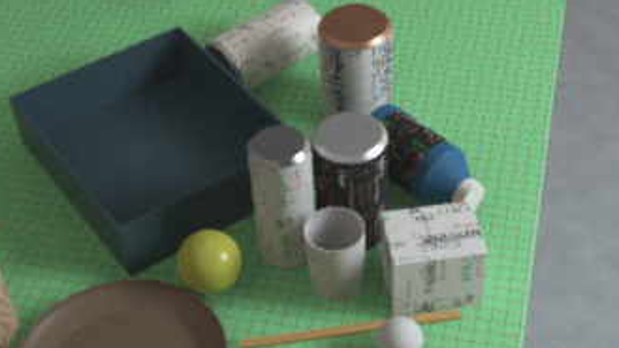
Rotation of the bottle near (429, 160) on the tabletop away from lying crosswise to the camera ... 49 degrees
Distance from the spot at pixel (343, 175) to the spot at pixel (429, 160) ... 11 centimetres
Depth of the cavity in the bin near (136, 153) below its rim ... 6 centimetres
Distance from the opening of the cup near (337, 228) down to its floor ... 7 centimetres
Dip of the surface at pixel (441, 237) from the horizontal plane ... 0 degrees
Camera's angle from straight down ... 47 degrees
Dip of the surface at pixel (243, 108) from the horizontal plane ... 90 degrees
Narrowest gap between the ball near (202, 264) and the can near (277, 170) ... 2 centimetres
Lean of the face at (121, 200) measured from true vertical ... 90 degrees
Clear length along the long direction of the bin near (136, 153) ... 22 centimetres
